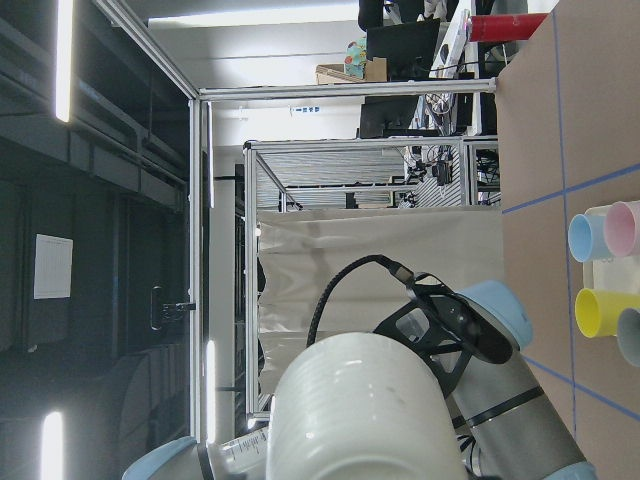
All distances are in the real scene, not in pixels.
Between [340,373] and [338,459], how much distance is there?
4.6 cm

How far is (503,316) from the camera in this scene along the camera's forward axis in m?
0.458

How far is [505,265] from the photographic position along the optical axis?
1.343 meters

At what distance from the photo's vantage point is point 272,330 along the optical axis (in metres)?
1.965

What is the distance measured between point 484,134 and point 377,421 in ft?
6.523

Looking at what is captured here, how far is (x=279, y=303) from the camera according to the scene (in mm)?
1969

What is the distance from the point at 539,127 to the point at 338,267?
1.052 m

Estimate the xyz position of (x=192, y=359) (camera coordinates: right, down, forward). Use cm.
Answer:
(-38.8, 36.5, 139.6)

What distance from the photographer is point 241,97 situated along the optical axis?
1423 mm

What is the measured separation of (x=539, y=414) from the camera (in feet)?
1.421

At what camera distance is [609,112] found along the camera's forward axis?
0.795 meters

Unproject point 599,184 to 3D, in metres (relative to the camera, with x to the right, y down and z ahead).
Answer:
(0.503, -0.098, 0.834)

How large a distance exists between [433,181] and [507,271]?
125.1 cm

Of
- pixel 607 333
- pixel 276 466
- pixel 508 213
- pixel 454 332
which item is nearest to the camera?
pixel 276 466

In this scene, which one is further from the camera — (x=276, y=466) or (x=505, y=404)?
(x=505, y=404)

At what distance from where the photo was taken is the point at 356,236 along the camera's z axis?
6.388ft

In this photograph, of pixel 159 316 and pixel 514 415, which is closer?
pixel 514 415

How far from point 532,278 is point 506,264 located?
0.600ft

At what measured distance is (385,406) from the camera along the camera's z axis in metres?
0.186

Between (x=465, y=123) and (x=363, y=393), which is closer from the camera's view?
(x=363, y=393)

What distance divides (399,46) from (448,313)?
197.3 centimetres

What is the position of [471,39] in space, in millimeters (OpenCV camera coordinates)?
(399, -528, 1226)

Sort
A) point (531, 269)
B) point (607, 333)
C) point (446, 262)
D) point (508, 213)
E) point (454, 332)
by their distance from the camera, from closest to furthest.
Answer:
point (454, 332)
point (607, 333)
point (531, 269)
point (508, 213)
point (446, 262)
